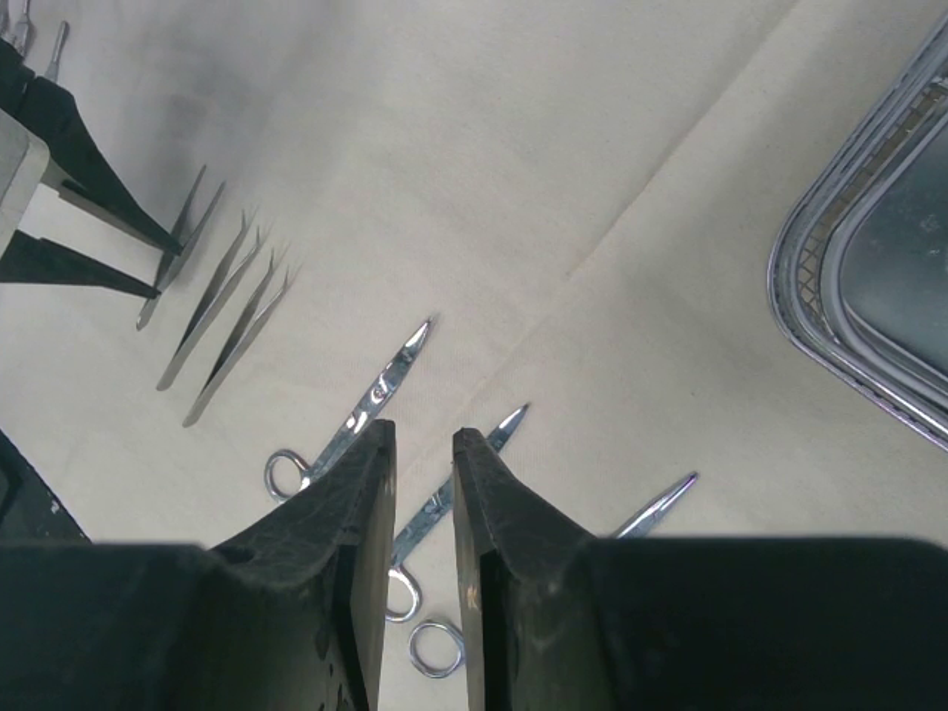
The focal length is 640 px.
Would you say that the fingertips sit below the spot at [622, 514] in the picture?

no

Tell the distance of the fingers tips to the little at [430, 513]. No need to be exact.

6 in

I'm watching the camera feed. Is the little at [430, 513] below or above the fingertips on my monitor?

below

